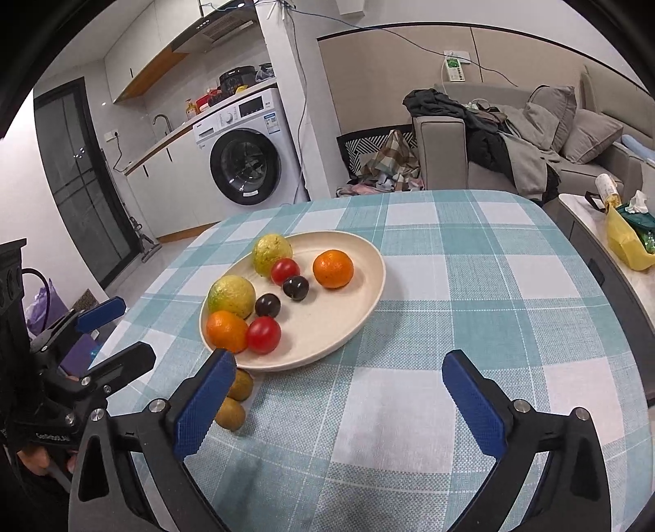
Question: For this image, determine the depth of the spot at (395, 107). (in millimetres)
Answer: The distance from the camera to the spot at (395, 107) is 1426 millimetres.

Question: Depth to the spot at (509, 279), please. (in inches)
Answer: The estimated depth of the spot at (509, 279) from the camera is 8.6 inches.

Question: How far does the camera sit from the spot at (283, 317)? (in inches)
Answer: The spot at (283, 317) sits 9.9 inches from the camera.

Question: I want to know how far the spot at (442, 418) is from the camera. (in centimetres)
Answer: The spot at (442, 418) sits 14.1 centimetres from the camera.

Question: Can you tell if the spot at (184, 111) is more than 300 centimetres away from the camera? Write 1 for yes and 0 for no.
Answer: 0

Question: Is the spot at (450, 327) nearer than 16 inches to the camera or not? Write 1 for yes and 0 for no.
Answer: 1

